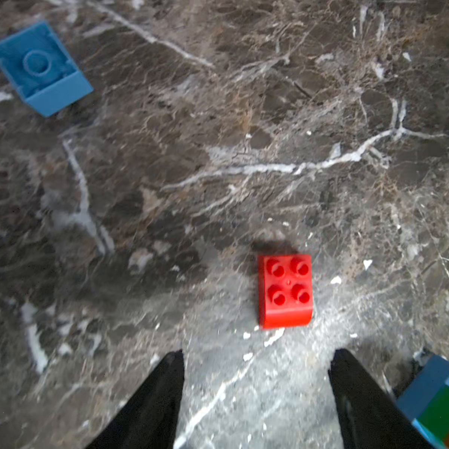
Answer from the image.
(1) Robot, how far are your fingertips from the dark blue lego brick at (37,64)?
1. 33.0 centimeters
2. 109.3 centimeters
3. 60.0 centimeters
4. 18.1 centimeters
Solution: 4
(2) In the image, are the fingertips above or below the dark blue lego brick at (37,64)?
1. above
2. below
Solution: 2
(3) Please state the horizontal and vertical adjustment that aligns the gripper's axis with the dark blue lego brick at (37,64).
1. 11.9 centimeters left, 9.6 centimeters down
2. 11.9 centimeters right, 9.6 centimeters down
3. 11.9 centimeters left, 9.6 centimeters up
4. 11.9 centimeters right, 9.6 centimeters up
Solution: 3
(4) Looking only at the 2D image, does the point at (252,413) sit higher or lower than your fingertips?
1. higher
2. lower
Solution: 2
